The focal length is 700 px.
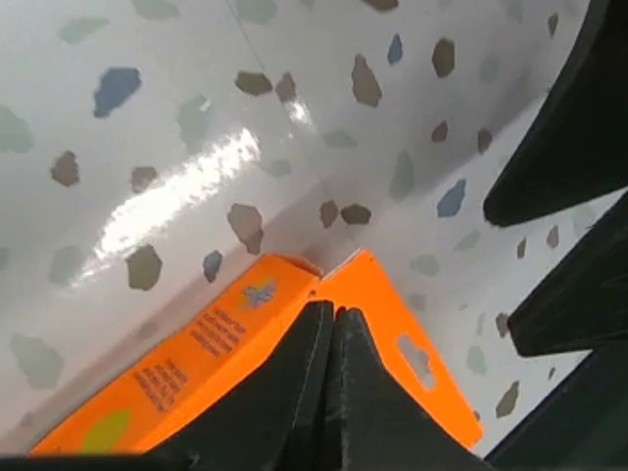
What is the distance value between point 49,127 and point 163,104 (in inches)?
1.44

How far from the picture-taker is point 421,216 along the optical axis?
293 mm

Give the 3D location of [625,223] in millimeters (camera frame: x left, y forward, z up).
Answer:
(-80, 173, 3)

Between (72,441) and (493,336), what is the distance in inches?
7.36

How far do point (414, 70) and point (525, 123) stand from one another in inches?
2.58

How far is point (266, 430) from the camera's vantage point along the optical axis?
84 millimetres

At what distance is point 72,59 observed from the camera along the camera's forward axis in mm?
222

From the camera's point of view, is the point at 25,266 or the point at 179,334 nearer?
the point at 25,266

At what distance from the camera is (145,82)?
23.3 cm

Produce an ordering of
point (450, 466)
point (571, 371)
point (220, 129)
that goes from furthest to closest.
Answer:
1. point (571, 371)
2. point (220, 129)
3. point (450, 466)

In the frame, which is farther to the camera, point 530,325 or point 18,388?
point 18,388

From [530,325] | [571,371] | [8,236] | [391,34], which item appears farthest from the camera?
[571,371]

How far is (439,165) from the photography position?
11.51 inches

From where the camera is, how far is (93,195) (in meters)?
0.233

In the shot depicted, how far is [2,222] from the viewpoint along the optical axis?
22.3 centimetres

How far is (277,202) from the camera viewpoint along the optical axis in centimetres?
26.2

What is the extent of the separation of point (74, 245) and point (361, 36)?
12.9 cm

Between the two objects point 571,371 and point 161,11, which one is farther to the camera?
point 571,371

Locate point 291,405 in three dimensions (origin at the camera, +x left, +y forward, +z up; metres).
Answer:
(0.003, 0.092, -0.022)

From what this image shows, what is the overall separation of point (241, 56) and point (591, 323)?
14.6 cm

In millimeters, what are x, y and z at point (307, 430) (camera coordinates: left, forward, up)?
(1, 84, -23)

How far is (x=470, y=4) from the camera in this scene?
283 mm

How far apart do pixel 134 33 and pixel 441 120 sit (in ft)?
0.421
